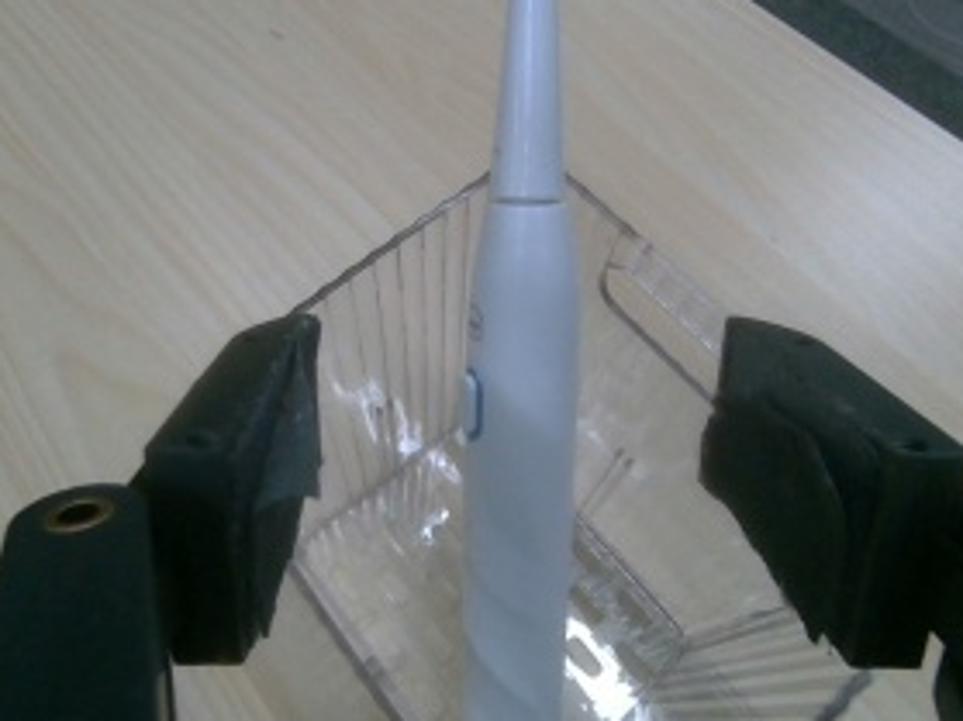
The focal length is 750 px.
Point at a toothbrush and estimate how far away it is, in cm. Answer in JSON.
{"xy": [522, 377], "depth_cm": 15.1}
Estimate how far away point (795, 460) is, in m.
0.081
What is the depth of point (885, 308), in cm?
28.6
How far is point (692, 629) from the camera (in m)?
0.224
